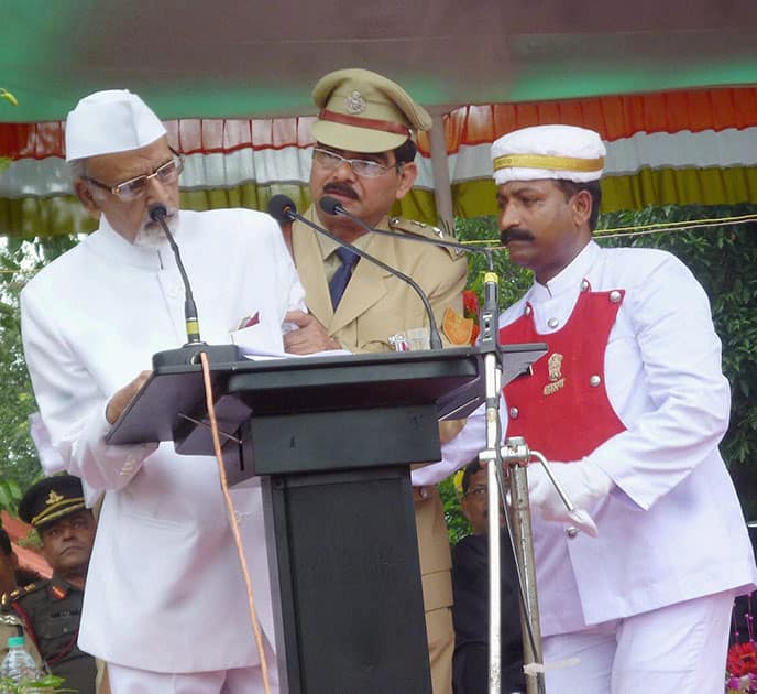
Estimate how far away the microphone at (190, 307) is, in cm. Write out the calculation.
Edges: (163, 205), (180, 365)
Actual size across the view ≈ 25.6 cm
Size in pixels = √((180 - 163)² + (365 - 205)²) = 161 px
Focal length ≈ 2620 px
Depth = focal length × actual size / size in pixels = 2620 × 25.6 / 161 = 416.6 cm
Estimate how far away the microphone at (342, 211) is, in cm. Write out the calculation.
Edges: (322, 196), (478, 332)
Actual size across the view ≈ 34.6 cm
Size in pixels = √((478 - 322)² + (332 - 196)²) = 207 px
Depth = focal length × actual size / size in pixels = 2620 × 34.6 / 207 = 437.9 cm
